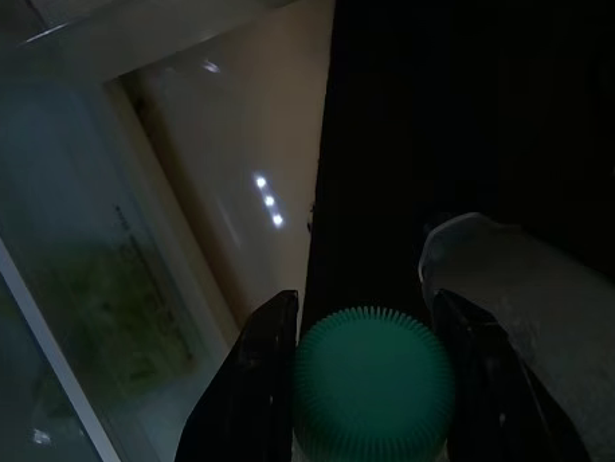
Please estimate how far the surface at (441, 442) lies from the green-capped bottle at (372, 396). Roughly 1.4 centimetres.
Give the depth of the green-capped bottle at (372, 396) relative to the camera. Around 8.7 centimetres.
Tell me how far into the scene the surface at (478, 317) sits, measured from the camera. The depth is 9.3 centimetres.
